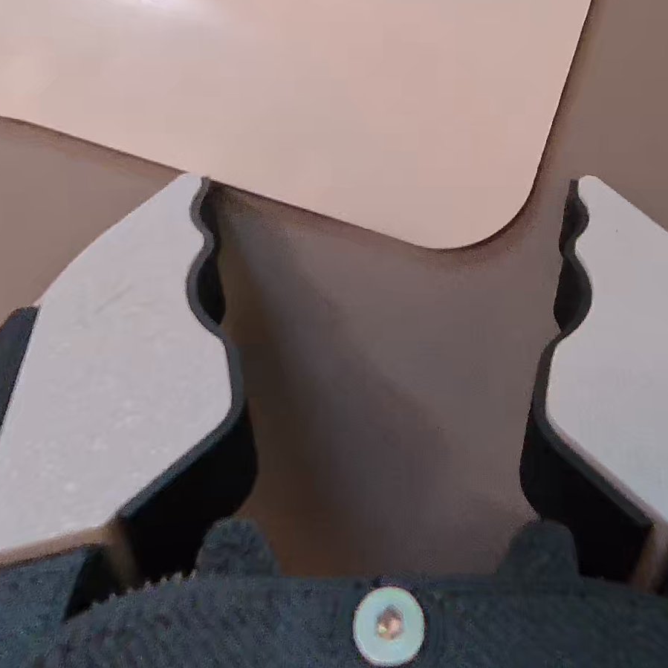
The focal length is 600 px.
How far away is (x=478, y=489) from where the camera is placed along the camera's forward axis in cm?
15.1

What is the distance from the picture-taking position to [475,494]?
15.2 centimetres

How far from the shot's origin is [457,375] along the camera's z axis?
14.6 cm

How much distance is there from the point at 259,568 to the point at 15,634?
0.021 meters

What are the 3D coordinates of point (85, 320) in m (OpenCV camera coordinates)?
(-0.035, -0.003, 0.091)

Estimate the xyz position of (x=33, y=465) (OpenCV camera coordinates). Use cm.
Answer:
(-3.3, 1.3, 7.4)

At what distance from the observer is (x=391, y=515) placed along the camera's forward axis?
6.09 inches

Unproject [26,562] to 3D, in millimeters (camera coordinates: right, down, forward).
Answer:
(-29, 21, 67)

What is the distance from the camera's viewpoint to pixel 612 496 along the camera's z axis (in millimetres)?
66

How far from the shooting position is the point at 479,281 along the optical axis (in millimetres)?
141

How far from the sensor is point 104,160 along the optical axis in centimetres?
14.4

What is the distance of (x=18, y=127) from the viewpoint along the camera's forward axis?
14.4 centimetres

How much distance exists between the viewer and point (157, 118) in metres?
0.140
